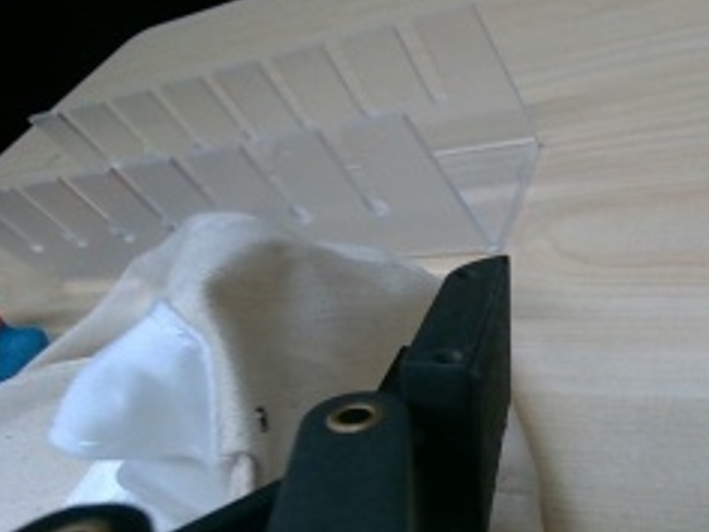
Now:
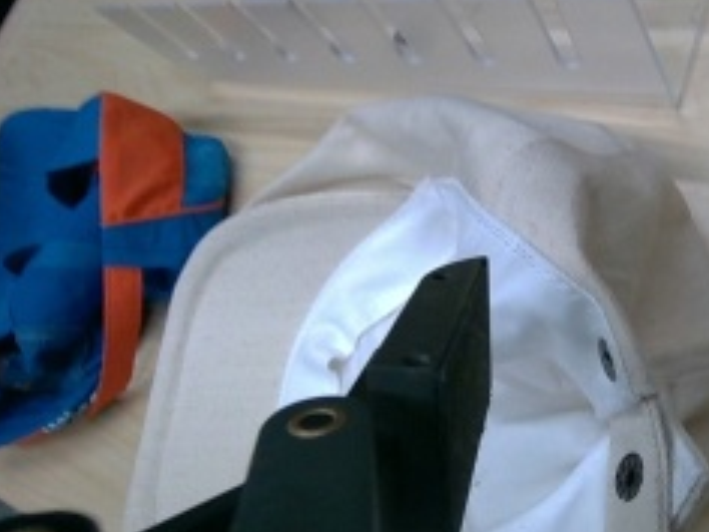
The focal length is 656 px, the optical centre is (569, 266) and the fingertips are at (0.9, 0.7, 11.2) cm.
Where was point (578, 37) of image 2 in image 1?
[372, 171]
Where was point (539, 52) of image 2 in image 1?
[347, 198]
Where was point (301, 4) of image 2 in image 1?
[122, 170]
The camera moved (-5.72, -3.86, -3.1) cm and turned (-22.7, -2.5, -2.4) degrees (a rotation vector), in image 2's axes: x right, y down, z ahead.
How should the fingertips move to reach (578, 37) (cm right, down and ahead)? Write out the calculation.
In image 1: (372, 171)
Lens distortion: small
Corrected for the turn = (372, 171) rotated by (22.7, 2.5, 2.4) degrees = (386, -133)
Disparity in x = 386 - 578 = -192 px
Pixels from centre = 386 - 569 = -183 px
Depth = (focal length * move right - pixels from centre * move ahead) / disparity = (656 * (-5.72) - (-183) * (-3.1)) / (-192) = (-3752.32 - 567.3) / (-192) = -4319.62 / (-192) = 22.5 cm
Right of the camera = (x - centre x) * depth / focal length = (578 - 569) * 22.5 / 656 = 0.3 cm
Down from the camera = (y - centre y) * depth / focal length = (37 - 266) * 22.5 / 656 = -7.9 cm
From the fingertips = (right, down, depth) - fingertips = (0.3, -7.9, 22.5) - (0.9, 0.7, 11.2) = (-0.6, -8.6, 11.3) cm
If I closed now, would that point be between the fingertips? no
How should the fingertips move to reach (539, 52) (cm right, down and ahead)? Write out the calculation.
In image 1: (347, 198)
Lens distortion: small
Corrected for the turn = (347, 198) rotated by (22.7, 2.5, 2.4) degrees = (361, -99)
Disparity in x = 361 - 539 = -178 px
Pixels from centre = 361 - 569 = -208 px
Depth = (focal length * move right - pixels from centre * move ahead) / disparity = (656 * (-5.72) - (-208) * (-3.1)) / (-178) = (-3752.32 - 644.8) / (-178) = -4397.12 / (-178) = 24.7 cm
Right of the camera = (x - centre x) * depth / focal length = (539 - 569) * 24.7 / 656 = -1.1 cm
Down from the camera = (y - centre y) * depth / focal length = (52 - 266) * 24.7 / 656 = -8.1 cm
From the fingertips = (right, down, depth) - fingertips = (-1.1, -8.1, 24.7) - (0.9, 0.7, 11.2) = (-2.0, -8.8, 13.5) cm
If I closed now, would that point be between the fingertips? no
